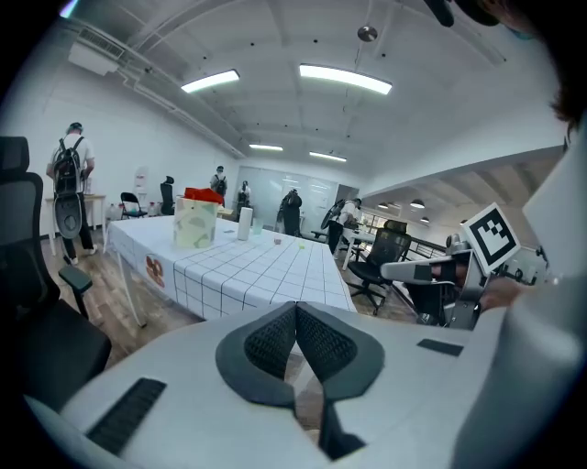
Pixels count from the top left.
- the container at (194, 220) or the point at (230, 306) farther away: container at (194, 220)
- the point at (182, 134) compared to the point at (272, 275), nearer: point at (272, 275)
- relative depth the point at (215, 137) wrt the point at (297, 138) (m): -1.12
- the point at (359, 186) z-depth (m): 5.12
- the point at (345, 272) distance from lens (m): 2.55
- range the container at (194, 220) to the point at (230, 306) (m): 0.35
